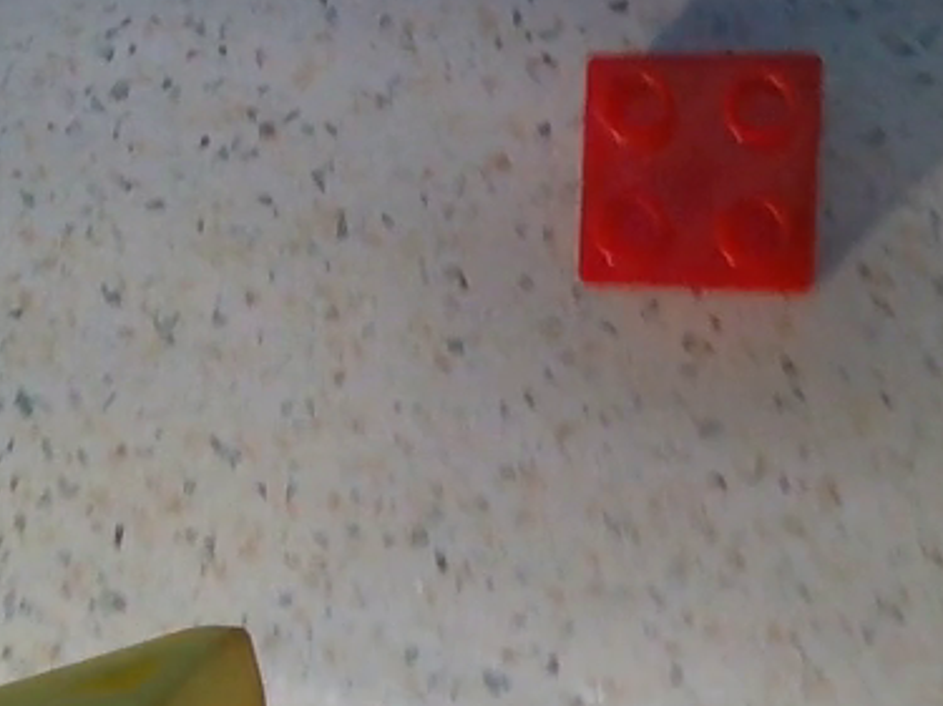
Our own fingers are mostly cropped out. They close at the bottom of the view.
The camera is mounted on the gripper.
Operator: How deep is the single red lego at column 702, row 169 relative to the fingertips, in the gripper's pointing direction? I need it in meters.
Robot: Around 0.055 m.
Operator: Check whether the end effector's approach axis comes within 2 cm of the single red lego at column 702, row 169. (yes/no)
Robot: No.
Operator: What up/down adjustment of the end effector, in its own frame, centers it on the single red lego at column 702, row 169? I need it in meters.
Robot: Up 0.032 m.
